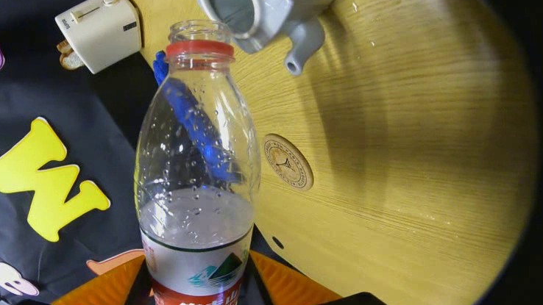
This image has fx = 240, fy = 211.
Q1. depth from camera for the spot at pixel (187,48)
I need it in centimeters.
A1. 8.2 centimeters

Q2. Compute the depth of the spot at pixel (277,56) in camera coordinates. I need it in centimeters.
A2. 20.8 centimeters

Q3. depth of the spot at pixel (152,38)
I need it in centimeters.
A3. 38.1 centimeters

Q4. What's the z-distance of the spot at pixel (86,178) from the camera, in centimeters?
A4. 48.1 centimeters

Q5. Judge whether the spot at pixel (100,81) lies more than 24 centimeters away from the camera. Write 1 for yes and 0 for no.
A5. 1

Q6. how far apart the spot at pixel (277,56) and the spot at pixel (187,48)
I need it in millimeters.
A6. 143 millimeters

